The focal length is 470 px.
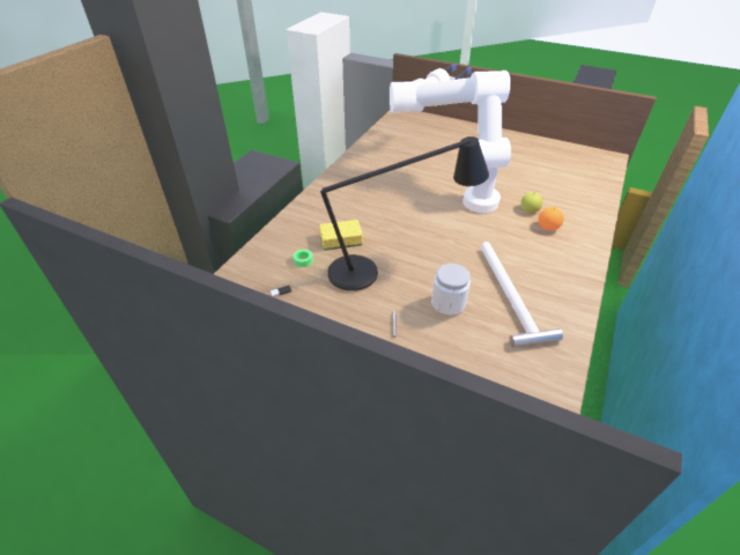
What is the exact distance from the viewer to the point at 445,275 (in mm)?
1046

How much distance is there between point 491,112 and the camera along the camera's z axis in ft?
4.113

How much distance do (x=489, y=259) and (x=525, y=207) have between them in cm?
26.1

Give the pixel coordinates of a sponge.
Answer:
[347,232]

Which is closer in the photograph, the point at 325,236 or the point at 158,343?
the point at 158,343

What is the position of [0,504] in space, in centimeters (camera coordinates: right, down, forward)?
(-114.8, 70.6, 147.1)

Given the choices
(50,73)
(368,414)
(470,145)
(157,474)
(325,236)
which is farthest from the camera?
(157,474)

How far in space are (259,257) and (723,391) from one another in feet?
3.378

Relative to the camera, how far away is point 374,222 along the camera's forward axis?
1.347m

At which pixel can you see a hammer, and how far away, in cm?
(519, 308), 107.5 cm

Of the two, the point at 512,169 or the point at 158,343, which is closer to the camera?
the point at 158,343

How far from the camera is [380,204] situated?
1413 millimetres

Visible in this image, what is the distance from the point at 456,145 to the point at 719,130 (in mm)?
984

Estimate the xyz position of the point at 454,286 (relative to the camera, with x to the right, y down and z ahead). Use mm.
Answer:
(184, 19, 1024)

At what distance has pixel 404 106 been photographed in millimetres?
1310

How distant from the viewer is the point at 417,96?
4.245 ft

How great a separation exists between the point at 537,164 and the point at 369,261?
2.489 ft

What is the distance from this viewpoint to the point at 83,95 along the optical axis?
4.843ft

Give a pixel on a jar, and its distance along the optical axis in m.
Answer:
[450,289], 1.035 m

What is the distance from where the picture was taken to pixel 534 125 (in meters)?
1.713
